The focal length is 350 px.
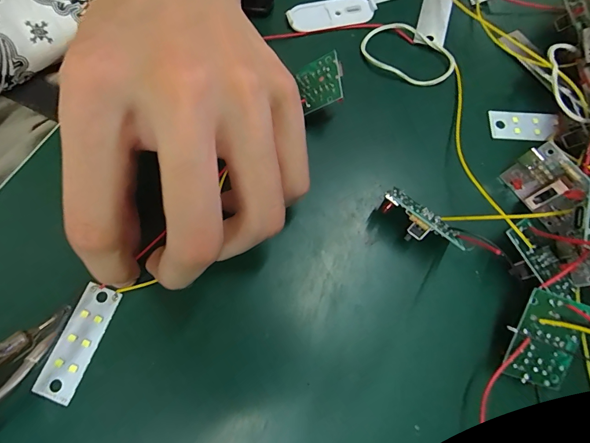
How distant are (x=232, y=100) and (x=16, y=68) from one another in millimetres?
225

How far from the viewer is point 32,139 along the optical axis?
26.4 cm

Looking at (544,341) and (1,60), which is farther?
(1,60)

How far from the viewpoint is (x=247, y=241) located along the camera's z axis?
0.13 m

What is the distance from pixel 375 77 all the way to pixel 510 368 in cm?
15.2

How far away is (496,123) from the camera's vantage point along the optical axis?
19.1cm

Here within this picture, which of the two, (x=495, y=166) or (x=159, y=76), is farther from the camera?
(x=495, y=166)

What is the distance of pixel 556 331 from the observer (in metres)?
0.14

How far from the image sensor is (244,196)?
0.12 metres

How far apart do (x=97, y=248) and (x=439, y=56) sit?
195mm

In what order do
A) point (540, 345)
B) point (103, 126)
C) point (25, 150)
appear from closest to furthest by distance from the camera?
point (103, 126), point (540, 345), point (25, 150)

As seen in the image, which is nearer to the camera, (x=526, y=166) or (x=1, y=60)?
(x=526, y=166)

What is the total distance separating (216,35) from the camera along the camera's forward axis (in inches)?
4.72

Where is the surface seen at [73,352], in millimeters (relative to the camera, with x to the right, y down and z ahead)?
(-91, 53, 138)

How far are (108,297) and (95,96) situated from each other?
0.289ft

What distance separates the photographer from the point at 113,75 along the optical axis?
0.10 m

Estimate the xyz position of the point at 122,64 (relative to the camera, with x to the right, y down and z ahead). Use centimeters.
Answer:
(-5.0, -4.5, 9.9)

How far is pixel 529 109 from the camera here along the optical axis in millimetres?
193

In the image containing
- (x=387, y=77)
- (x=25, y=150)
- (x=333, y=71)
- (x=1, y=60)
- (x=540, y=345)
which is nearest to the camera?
(x=540, y=345)

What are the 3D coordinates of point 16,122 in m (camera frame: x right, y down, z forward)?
(-0.220, -0.078, 0.263)

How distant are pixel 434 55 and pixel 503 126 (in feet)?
0.18

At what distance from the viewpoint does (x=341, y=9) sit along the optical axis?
0.20 metres

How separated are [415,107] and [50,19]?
26.5 cm
